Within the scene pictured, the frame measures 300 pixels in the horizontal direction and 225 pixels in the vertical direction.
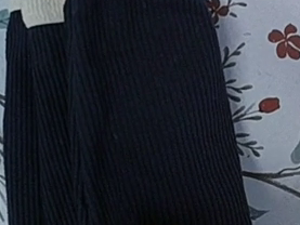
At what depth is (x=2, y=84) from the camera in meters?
0.145

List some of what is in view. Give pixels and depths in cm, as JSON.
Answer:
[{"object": "underwear", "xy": [115, 124], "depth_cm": 12.1}]

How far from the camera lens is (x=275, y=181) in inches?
5.70

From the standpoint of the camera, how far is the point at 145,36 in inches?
4.92

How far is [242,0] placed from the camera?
153 millimetres

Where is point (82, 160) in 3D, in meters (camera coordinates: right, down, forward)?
(-0.022, 0.016, 0.119)

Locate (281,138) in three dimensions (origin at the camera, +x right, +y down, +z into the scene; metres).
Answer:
(0.054, 0.012, 0.147)

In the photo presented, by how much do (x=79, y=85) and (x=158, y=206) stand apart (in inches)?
1.89

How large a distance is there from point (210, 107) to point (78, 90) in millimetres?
46

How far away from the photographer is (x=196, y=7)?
0.130 meters

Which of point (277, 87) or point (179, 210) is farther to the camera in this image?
point (277, 87)

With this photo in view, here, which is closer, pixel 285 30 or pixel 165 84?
pixel 165 84

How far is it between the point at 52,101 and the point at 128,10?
0.042 meters

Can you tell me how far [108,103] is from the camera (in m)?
0.121

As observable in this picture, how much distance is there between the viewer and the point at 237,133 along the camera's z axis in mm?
147

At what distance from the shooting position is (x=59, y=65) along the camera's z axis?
5.00 inches
